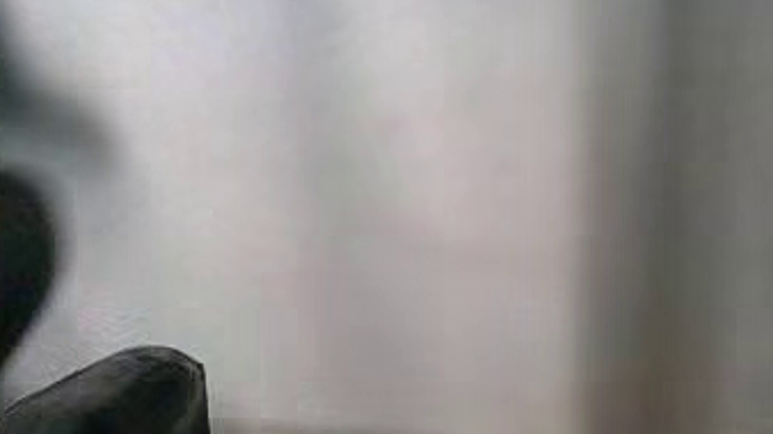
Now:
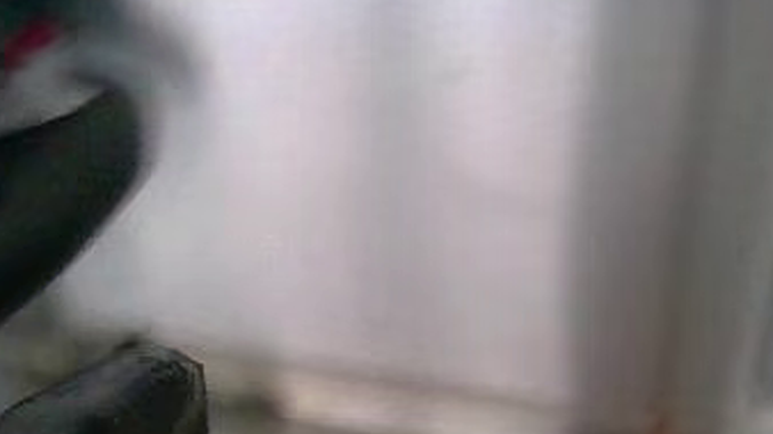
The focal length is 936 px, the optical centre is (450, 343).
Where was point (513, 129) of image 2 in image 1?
[466, 178]
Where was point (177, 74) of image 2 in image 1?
[82, 153]
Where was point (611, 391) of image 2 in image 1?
out of view
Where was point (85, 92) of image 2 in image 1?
out of view
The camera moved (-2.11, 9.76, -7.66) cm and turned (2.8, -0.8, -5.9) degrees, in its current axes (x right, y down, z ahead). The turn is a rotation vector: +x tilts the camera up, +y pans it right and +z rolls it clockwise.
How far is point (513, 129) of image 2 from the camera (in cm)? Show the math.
Same point in image 1: (466, 178)
Lens distortion: small
Without the rotation = (466, 178) rotated by (-2.8, 0.8, 5.9) degrees = (493, 228)
Disparity in y = 228 − 129 = 99 px
Pixels from centre = 228 − 343 = -115 px
Depth = (focal length × move down − pixels from centre × move ahead) / disparity = (936 × 9.76 − (-115) × (-7.66)) / 99 = (9135.36 − 880.9) / 99 = 8254.46 / 99 = 83.4 cm
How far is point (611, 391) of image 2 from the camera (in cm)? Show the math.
Same point in image 1: out of view, so can't triangulate
Estimated depth ≈ 96.7 cm
